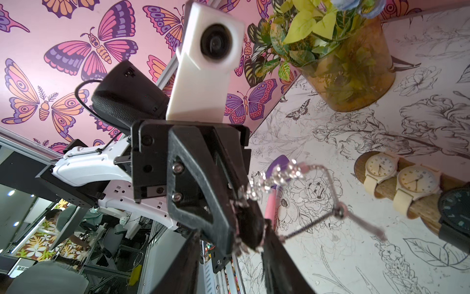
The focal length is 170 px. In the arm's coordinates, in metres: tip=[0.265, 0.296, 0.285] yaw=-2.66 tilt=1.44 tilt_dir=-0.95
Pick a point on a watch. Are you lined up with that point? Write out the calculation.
Watch: pixel (418, 179)
Going straight down, the gripper lands at: (231, 238)
Offset right in the picture ≈ 0.113 m
Offset up in the picture ≈ 0.082 m
Picture right, in the arm's axes = (cos(yaw), sin(yaw)) = (cos(-2.66), sin(-2.66)) = (-0.886, -0.463)
Picture up, in the arm's axes = (-sin(yaw), cos(yaw)) = (0.463, -0.886)
Move = offset right × picture right + offset up × picture up = 0.113 × (-0.886, -0.463) + 0.082 × (0.463, -0.886) = (-0.062, -0.125) m
Target = tip + move = (0.265, 0.296) + (-0.062, -0.125) = (0.203, 0.171) m
Length of the move = √((-0.062)² + (-0.125)²) = 0.140 m
Lined up (within 0.02 m)? 0.140 ≥ 0.02, so no
